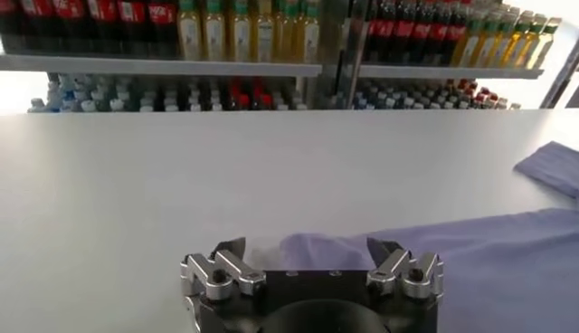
Question: Could you tell me how far apart the spot at pixel (206, 58) and the shirt at (507, 261) really are (inches)?
Answer: 33.7 inches

Question: Of the spot at pixel (288, 171) and the shirt at (507, 261), which sits deeper in the scene?
Answer: the spot at pixel (288, 171)

Question: Give the depth of the spot at pixel (123, 273) relative to the camera. I need it in inches.
Answer: 7.9 inches

Question: The spot at pixel (288, 171) to the spot at pixel (123, 273), how far (inches)?
Answer: 7.0 inches

